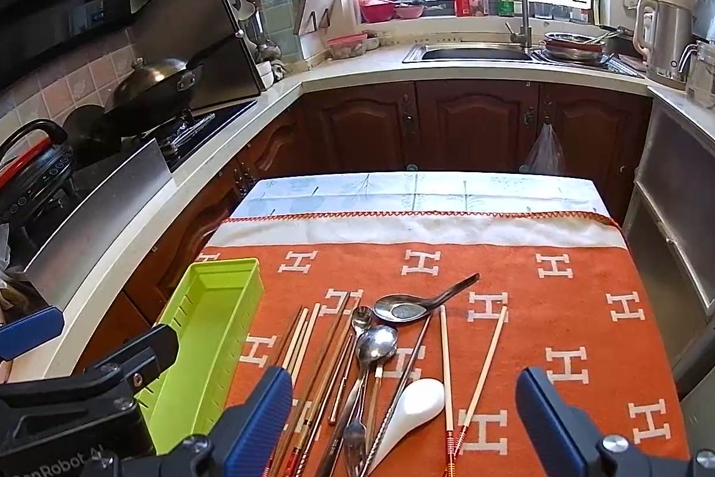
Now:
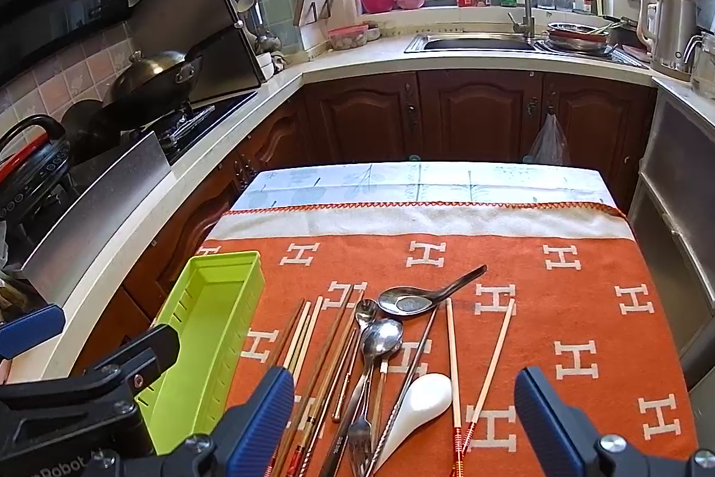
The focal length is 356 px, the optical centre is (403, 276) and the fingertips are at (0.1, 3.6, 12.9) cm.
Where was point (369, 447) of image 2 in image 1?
[363, 449]
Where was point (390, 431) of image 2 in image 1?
[384, 434]
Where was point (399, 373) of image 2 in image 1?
[393, 378]
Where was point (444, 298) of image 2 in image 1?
[438, 305]
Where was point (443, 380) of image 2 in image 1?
[436, 385]
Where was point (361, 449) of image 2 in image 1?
[356, 451]
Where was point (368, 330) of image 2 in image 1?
[364, 336]
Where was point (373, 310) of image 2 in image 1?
[369, 317]
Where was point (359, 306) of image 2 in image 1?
[355, 312]
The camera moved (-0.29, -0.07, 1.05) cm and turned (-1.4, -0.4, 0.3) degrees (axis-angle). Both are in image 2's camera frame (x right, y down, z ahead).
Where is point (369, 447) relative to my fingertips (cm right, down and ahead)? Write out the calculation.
In image 1: (363, 449)
Lens distortion: too large to triangulate
Depth by eye ≈ 27.6 cm
Right of the camera ≈ -2.9 cm
Down from the camera ≈ 14.5 cm
Offset = (right, down, depth) − fingertips = (-2.9, 14.5, 27.6) − (0.1, 3.6, 12.9) = (-3.0, 10.9, 14.7) cm
Between the fingers? no
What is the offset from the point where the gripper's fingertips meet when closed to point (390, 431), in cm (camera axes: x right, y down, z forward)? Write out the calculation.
In image 1: (384, 434)
Lens distortion: small
With the camera's turn undone = (384, 434) rotated by (1.4, 0.4, -0.3) degrees = (387, 424)
Disparity in y = 424 − 431 = -7 px, too small to triangulate
Depth by eye ≈ 28.5 cm
Right of the camera ≈ -1.1 cm
Down from the camera ≈ 13.3 cm
Offset = (right, down, depth) − fingertips = (-1.1, 13.3, 28.5) − (0.1, 3.6, 12.9) = (-1.2, 9.7, 15.6) cm
Between the fingers? no
